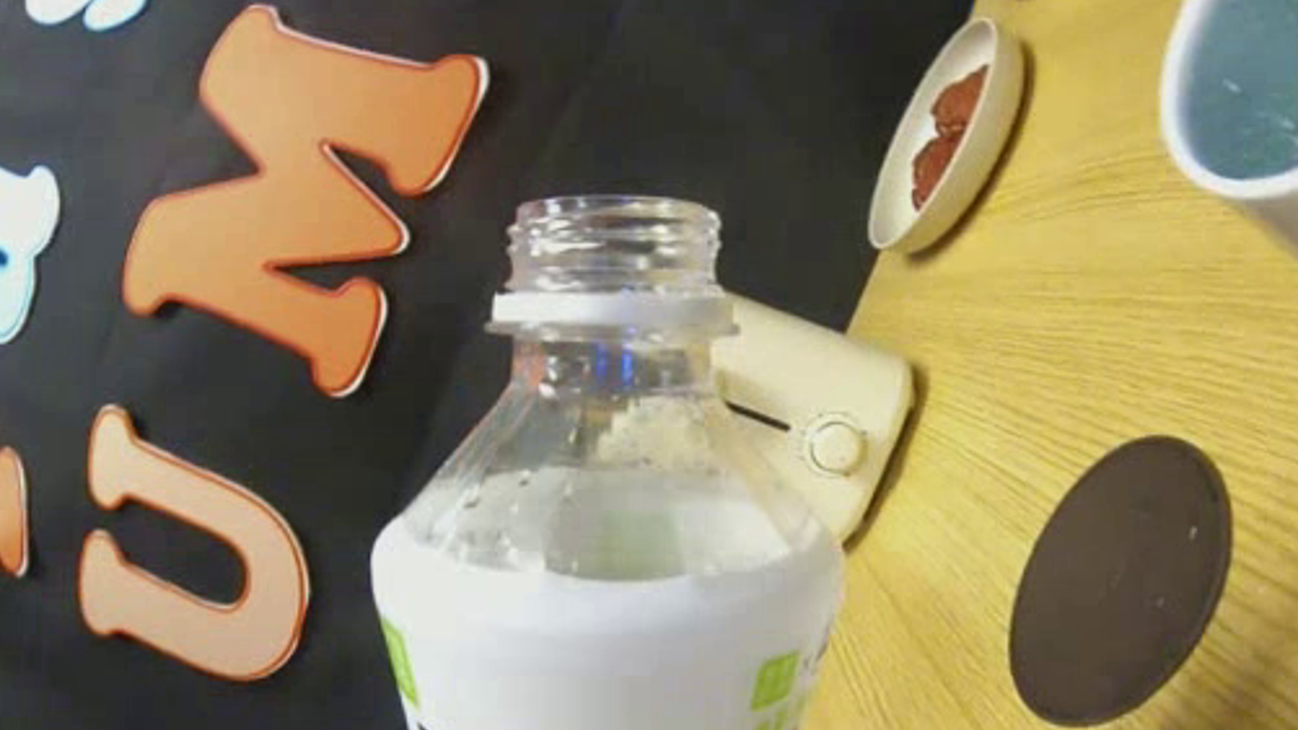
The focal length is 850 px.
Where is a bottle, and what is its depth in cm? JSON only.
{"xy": [610, 573], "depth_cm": 8.2}
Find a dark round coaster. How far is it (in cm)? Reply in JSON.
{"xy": [1128, 555], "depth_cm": 19.1}
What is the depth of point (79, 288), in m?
0.721
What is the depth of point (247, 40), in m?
0.639
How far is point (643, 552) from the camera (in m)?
0.084
